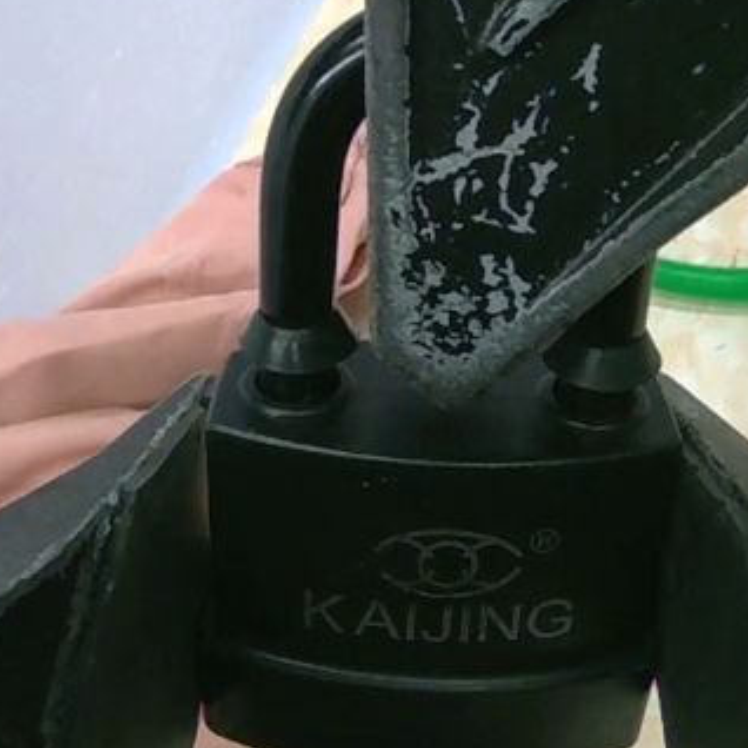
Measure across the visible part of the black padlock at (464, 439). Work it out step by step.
Real size ≈ 5.1 cm
Endpoints: (215, 405), (677, 468)
Size in pixels = √((677 − 215)² + (468 − 405)²) = 466 px
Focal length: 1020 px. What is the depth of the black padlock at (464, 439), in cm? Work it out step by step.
Depth = focal length × real size ÷ size in pixels = 1020 × 5.1 ÷ 466 = 11.2 cm
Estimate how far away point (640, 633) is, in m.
0.117
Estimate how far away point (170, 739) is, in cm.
10.5
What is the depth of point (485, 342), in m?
0.100
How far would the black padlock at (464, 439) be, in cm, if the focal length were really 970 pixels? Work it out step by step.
Depth = focal length × real size ÷ size in pixels = 970 × 5.1 ÷ 466 = 10.6 cm
